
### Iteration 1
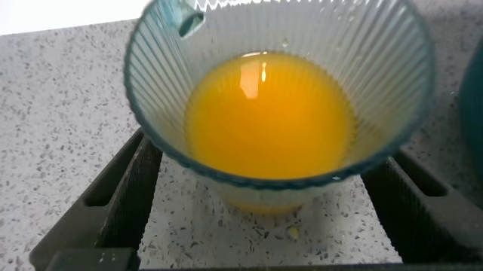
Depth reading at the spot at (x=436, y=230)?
approx. 2.8 inches

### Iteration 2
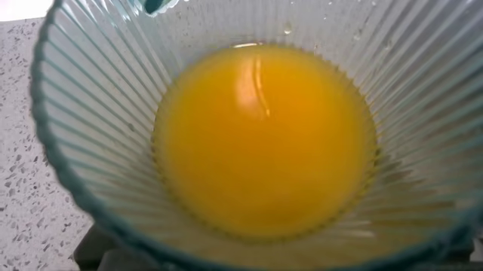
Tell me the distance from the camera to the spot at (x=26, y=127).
approx. 6.5 inches
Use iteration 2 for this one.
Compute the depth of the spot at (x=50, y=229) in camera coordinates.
approx. 5.4 inches
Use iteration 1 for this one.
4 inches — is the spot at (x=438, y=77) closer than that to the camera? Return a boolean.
false
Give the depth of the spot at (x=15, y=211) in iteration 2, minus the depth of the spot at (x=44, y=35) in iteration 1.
-3.8 inches
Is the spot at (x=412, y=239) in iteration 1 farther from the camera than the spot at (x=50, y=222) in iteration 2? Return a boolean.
false
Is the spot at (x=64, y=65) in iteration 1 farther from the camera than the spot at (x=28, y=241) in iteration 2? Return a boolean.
true
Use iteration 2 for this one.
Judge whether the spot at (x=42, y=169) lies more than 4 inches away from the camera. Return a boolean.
true
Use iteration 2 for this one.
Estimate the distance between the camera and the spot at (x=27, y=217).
approx. 5.5 inches
